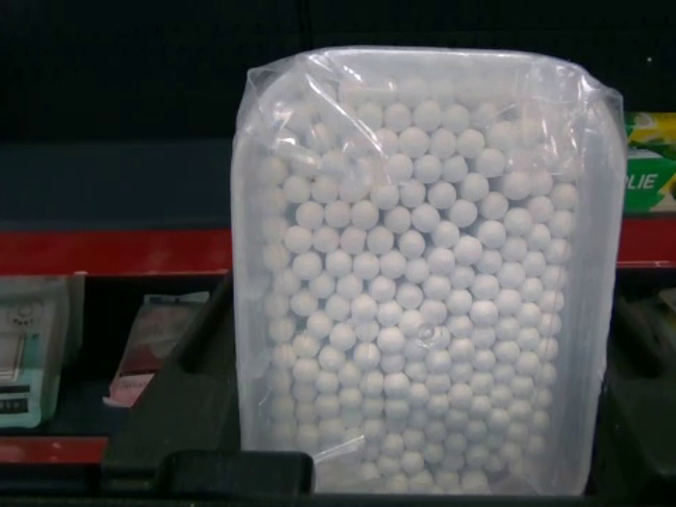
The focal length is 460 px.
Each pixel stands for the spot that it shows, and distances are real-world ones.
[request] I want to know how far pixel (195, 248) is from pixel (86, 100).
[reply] 387 mm.
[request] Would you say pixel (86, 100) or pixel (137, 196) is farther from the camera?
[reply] Pixel (86, 100).
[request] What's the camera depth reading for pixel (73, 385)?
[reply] 770 mm.
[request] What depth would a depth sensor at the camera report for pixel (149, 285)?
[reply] 865 mm.
